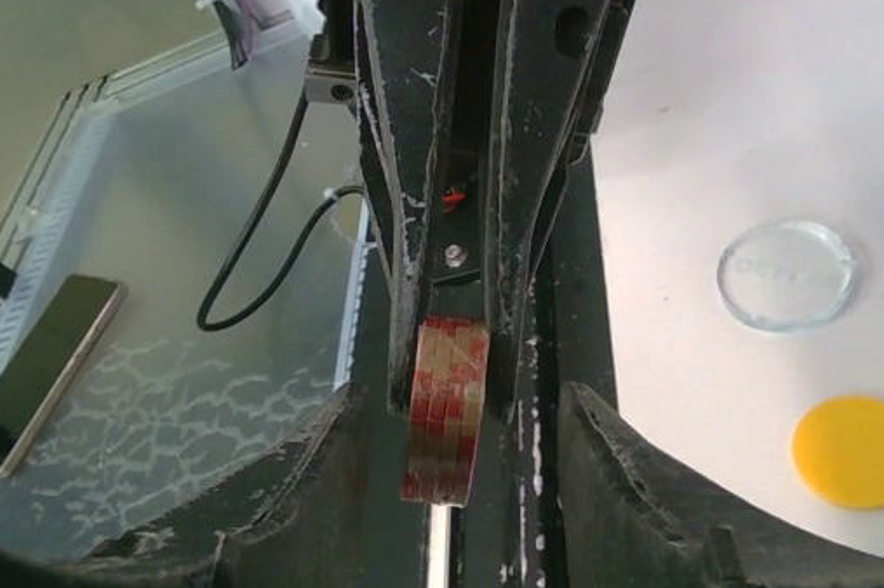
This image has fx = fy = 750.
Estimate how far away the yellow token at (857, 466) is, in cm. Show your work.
Physical size ~ 4.8 cm
Edge pixels: (857, 397), (857, 507)
Apparent size = 507 - 397 = 110 px
Distance from the camera = focal length * physical size / apparent size = 750 * 4.8 / 110 = 32.7 cm
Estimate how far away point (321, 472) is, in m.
0.097
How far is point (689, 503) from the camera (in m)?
0.087
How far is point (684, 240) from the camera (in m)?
0.415
